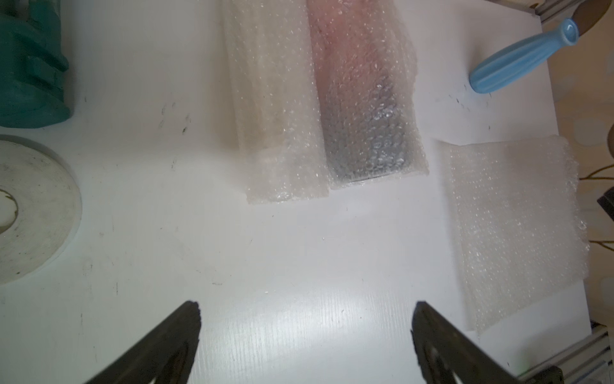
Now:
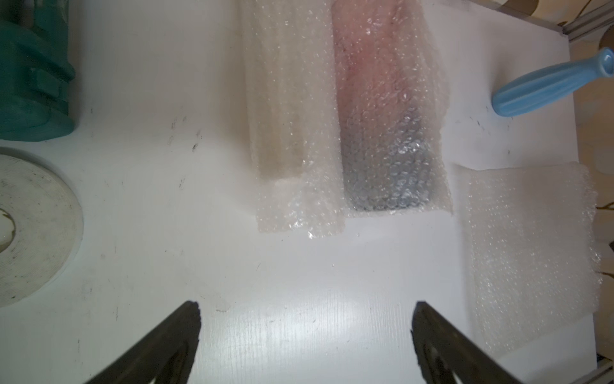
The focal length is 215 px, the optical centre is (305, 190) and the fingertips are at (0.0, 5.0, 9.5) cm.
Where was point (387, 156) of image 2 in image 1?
[363, 122]
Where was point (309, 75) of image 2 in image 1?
[285, 49]
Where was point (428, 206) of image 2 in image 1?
[404, 167]
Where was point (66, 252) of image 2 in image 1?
[67, 230]
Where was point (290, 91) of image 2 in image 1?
[269, 66]
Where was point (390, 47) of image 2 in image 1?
[360, 23]
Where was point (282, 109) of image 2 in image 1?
[262, 83]
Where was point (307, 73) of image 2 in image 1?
[283, 47]
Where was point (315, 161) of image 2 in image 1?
[295, 128]
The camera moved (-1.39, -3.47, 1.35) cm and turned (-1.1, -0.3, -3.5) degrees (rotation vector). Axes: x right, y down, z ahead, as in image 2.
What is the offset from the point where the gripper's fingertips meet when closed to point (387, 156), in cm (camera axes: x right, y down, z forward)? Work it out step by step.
Same point in image 1: (363, 122)
Lens distortion: small, but non-square pixels can throw off triangulation
Estimated depth ≈ 20.7 cm
Right of the camera ≈ 7.9 cm
Down from the camera ≈ -3.1 cm
Offset = (right, down, depth) - fingertips = (7.9, -3.1, 20.7) - (0.0, 5.0, 9.5) = (7.9, -8.1, 11.2) cm
Between the fingers? no
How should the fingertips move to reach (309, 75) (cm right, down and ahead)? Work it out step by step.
Same point in image 1: (285, 49)
Lens distortion: small, but non-square pixels can throw off triangulation
Estimated depth ≈ 18.8 cm
Right of the camera ≈ 0.3 cm
Down from the camera ≈ -9.5 cm
Offset = (right, down, depth) - fingertips = (0.3, -9.5, 18.8) - (0.0, 5.0, 9.5) = (0.3, -14.5, 9.3) cm
Between the fingers? no
